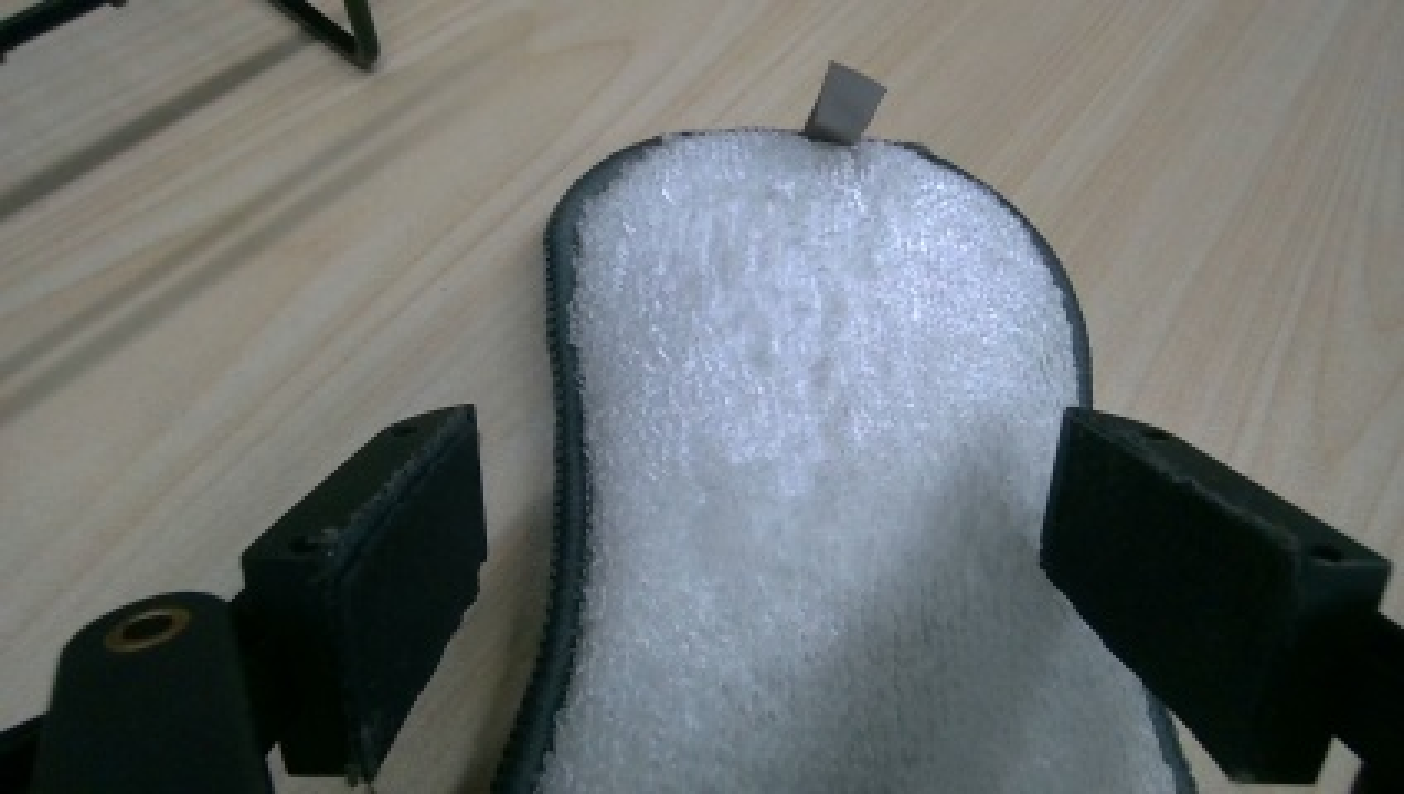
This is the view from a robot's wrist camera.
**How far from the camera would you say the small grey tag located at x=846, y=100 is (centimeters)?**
13.7 centimeters

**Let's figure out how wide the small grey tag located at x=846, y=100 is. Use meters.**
0.010 meters

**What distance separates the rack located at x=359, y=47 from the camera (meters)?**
0.143 meters

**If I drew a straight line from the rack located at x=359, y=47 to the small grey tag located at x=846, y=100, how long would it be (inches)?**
3.8 inches

